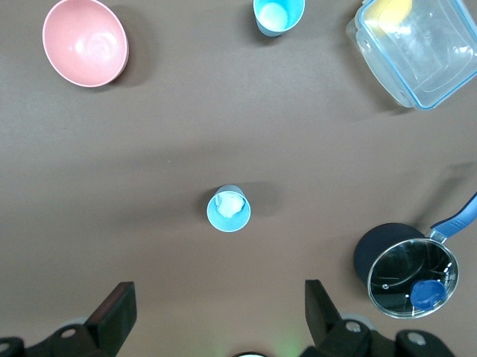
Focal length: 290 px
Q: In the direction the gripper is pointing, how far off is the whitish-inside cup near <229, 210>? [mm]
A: About 400 mm.
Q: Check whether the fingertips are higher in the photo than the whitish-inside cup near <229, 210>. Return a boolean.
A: False.
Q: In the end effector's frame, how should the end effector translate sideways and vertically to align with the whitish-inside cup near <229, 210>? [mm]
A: Left: 7 mm / down: 47 mm.
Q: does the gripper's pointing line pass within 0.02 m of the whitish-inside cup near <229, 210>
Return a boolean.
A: False
